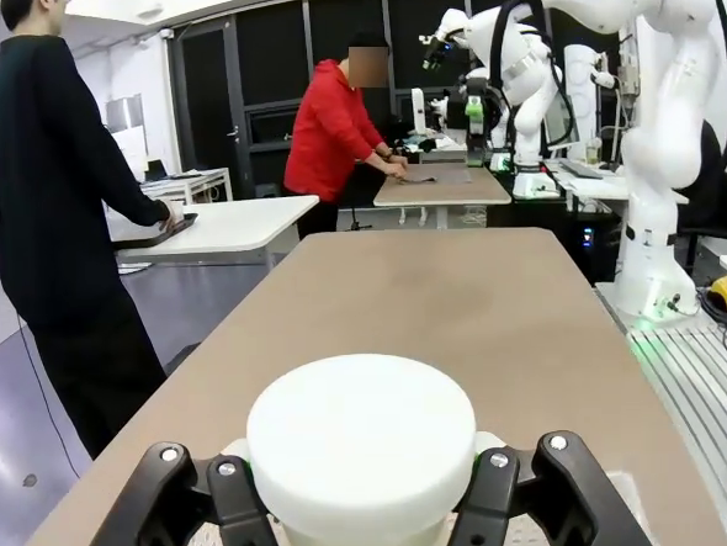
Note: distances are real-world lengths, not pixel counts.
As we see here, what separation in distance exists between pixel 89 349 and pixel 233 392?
0.790 m

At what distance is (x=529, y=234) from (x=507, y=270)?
23.9cm

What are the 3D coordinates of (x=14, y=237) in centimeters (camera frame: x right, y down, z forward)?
(-84.7, -9.3, 84.6)

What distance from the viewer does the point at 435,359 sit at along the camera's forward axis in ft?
1.727

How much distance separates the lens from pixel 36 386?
2098 millimetres

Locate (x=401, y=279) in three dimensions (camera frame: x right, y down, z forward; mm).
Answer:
(66, 11, 779)

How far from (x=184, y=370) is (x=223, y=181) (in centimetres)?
391.5

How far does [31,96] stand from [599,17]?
3.859 ft

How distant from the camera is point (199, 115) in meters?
4.959

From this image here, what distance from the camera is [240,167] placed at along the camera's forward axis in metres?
5.117

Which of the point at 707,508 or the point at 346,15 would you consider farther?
the point at 346,15

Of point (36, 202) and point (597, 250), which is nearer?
point (36, 202)

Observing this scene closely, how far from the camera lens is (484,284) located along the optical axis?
72.6 cm

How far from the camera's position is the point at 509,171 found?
2369 millimetres

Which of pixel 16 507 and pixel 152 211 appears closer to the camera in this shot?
pixel 152 211

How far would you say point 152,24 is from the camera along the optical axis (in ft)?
13.604

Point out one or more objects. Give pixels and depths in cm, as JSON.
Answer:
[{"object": "white cap", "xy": [361, 443], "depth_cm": 8.6}]

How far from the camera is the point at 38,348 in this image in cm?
104.3
